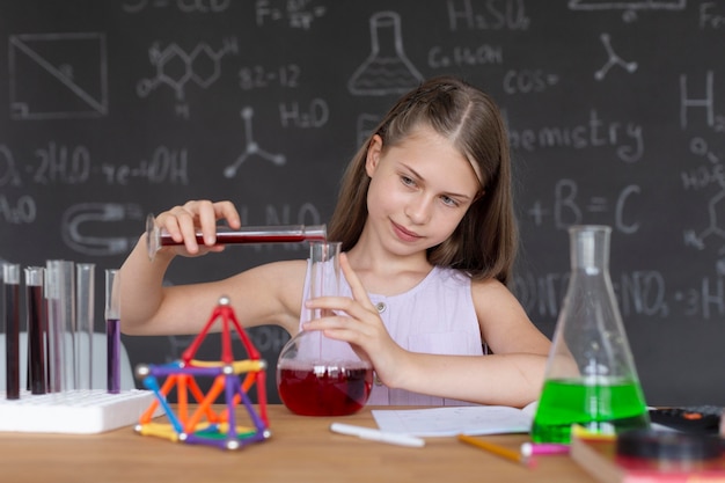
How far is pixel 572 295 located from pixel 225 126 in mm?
2438

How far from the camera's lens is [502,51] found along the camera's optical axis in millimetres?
3113

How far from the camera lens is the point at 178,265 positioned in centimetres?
313

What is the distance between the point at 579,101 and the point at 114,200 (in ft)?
5.23

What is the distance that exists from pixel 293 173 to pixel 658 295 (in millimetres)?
1273

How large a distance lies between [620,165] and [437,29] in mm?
758

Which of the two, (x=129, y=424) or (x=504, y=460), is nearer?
(x=504, y=460)

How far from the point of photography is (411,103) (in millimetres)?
1791

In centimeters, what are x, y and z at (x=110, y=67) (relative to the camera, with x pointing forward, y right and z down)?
(318, -86, -59)

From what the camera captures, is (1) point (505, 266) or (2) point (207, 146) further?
(2) point (207, 146)

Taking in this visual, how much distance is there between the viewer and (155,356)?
315 centimetres

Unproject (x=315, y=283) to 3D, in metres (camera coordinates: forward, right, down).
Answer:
(1.07, -0.05, 0.05)

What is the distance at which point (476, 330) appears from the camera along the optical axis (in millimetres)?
1845

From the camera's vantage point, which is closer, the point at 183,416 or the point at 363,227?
the point at 183,416

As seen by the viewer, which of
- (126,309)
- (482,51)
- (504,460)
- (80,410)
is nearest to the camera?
(504,460)

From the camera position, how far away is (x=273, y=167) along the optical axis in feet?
10.3

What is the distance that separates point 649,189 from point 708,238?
25cm

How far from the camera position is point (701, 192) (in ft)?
10.0

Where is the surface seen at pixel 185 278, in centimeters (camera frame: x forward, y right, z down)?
(311, -59, 12)

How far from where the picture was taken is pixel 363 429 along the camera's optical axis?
3.04ft

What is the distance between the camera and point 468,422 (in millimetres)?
996

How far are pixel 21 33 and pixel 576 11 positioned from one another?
1883 mm

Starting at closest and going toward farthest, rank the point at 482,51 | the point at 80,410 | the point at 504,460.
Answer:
the point at 504,460, the point at 80,410, the point at 482,51
